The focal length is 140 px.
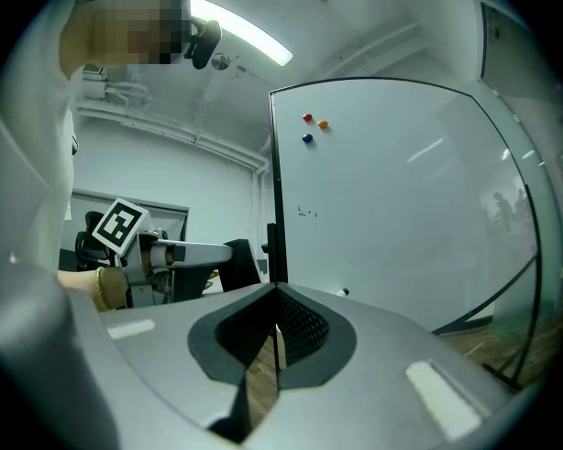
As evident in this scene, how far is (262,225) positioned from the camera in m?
2.45

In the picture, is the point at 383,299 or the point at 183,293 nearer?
the point at 183,293

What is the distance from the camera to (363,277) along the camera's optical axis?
0.26 m

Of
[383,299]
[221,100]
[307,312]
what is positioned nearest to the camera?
[307,312]

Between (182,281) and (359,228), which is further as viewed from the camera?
(359,228)

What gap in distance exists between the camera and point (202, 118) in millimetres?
1869

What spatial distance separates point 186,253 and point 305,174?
30.2 cm

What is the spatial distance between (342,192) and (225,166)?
2420 millimetres

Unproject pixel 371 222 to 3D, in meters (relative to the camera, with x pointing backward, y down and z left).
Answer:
(-0.271, -0.004, -0.196)

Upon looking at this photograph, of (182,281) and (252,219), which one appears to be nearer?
(182,281)

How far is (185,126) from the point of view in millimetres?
1494

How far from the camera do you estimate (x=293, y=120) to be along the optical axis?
14.83 inches

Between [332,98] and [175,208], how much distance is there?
2127mm

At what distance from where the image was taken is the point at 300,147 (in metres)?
0.35

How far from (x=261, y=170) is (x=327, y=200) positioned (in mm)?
2497

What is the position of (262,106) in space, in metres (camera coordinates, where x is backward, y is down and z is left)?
(-1.941, -2.066, 0.321)

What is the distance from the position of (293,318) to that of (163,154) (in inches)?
100.41

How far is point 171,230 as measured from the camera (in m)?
1.70

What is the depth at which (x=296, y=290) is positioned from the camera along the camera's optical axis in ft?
0.32

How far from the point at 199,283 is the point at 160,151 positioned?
8.048ft

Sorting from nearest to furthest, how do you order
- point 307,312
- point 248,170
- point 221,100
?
point 307,312
point 221,100
point 248,170

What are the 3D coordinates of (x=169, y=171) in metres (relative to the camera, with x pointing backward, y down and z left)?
(-1.596, -0.762, 1.639)

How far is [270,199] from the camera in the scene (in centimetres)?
256.6
